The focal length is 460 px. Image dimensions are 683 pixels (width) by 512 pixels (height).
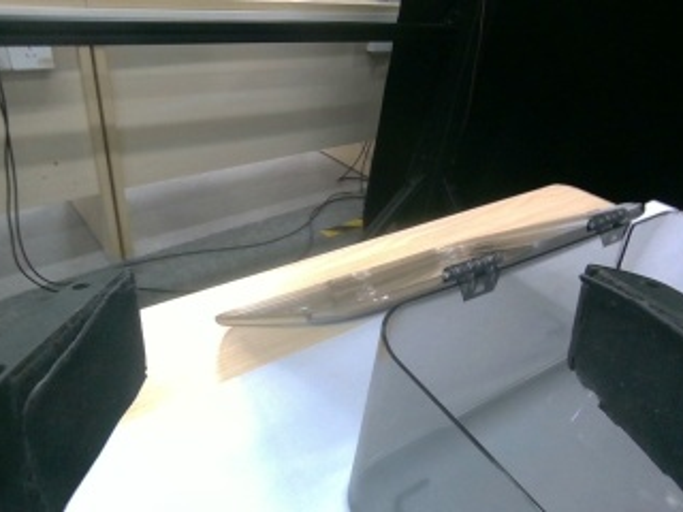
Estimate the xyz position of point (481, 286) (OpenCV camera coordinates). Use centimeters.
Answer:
(5.7, 1.3, 19.4)

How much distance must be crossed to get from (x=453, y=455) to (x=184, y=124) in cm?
134.6

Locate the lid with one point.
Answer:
(423, 265)

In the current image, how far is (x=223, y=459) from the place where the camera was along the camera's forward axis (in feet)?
0.674

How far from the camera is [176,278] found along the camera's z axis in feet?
4.557

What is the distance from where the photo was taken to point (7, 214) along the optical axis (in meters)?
1.093

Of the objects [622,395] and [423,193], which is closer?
[622,395]

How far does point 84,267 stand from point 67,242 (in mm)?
146

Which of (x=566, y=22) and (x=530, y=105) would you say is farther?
(x=530, y=105)

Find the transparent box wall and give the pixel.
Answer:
[498, 406]

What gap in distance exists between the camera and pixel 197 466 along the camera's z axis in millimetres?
201

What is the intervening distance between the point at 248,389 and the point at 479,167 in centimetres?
134.2

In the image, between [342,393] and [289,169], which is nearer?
[342,393]

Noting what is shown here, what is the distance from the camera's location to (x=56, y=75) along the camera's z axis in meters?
1.021

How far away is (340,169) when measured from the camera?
210.9cm

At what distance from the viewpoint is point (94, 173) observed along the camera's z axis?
119.9 cm

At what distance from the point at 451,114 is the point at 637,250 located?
1.169 metres

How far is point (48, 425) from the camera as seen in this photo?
0.060 m

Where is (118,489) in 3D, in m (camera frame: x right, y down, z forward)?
(-0.093, 0.098, 0.186)
